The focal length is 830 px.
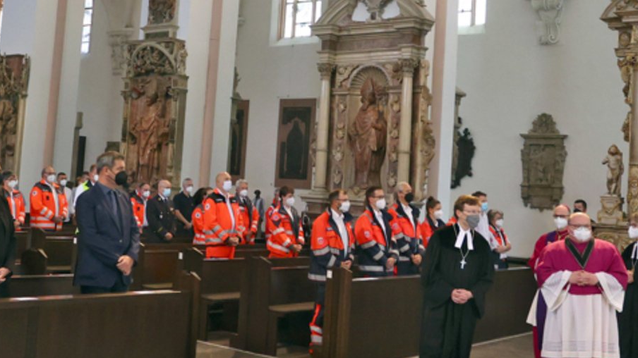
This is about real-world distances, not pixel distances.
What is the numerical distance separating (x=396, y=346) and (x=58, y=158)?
36.2 ft

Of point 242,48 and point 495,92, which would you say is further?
point 242,48

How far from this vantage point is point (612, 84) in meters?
17.4

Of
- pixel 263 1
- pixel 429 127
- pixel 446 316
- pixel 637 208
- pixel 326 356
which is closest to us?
pixel 446 316

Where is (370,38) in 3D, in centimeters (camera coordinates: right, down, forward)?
(77, -212, 1263)

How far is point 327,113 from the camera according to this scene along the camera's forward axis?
43.1 feet

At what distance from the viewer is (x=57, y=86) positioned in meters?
17.2

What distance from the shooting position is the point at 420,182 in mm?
12102

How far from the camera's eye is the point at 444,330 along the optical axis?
20.5ft

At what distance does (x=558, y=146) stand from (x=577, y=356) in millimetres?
12428

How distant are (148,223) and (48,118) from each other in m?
4.98

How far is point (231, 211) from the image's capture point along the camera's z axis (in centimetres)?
1089

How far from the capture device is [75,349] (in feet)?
17.5

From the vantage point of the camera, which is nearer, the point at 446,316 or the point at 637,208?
the point at 446,316

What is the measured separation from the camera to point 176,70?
14.6 m

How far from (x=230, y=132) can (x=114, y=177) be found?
31.0 feet

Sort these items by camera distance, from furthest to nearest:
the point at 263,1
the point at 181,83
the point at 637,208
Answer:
the point at 263,1
the point at 181,83
the point at 637,208

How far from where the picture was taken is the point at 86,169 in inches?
998

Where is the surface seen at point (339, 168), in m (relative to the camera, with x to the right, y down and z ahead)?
(0.31, -0.16, 12.88)

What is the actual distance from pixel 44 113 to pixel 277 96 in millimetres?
7165

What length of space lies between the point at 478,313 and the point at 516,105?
12.9 m

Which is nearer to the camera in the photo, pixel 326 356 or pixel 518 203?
pixel 326 356

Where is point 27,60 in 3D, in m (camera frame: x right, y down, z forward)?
(-5.92, -2.40, 16.78)
